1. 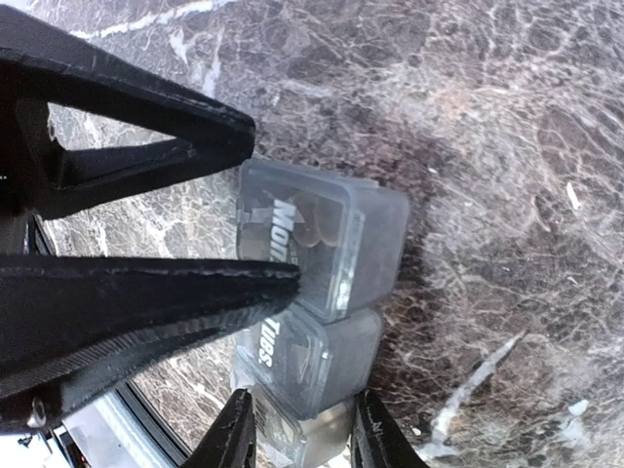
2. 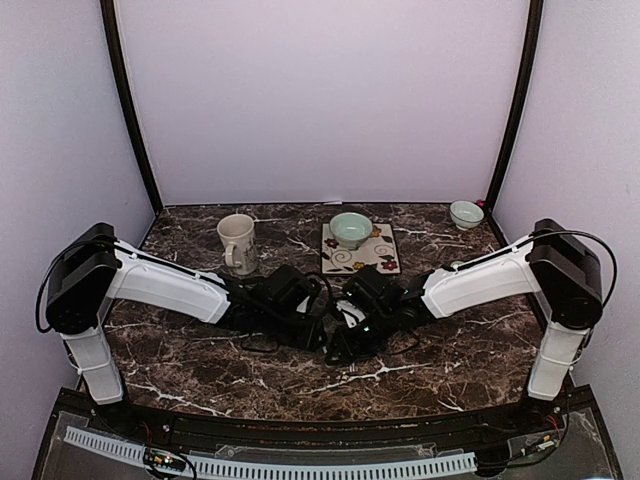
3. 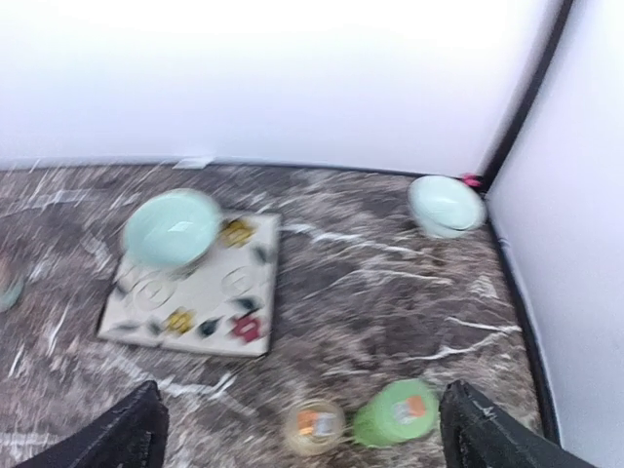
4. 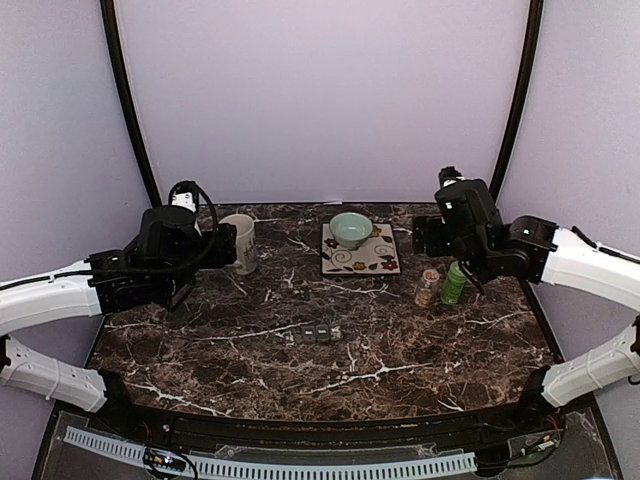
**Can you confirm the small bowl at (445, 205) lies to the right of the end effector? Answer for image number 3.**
Yes.

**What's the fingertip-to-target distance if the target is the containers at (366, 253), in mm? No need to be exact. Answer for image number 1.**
Something like 57 mm.

